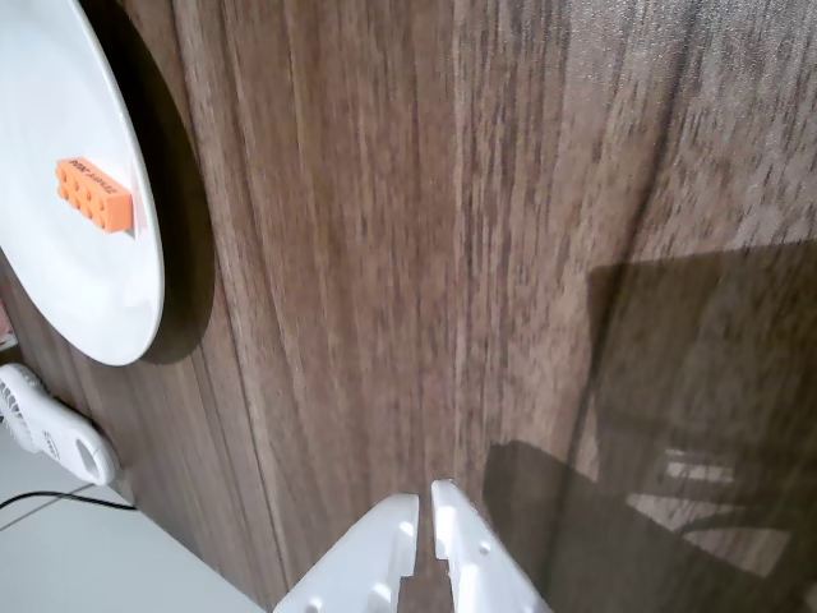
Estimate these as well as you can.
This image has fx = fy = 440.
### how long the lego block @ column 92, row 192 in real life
Approximately 4.1 cm

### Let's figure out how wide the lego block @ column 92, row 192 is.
Approximately 2.0 cm

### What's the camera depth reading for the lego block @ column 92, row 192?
Approximately 18.9 cm

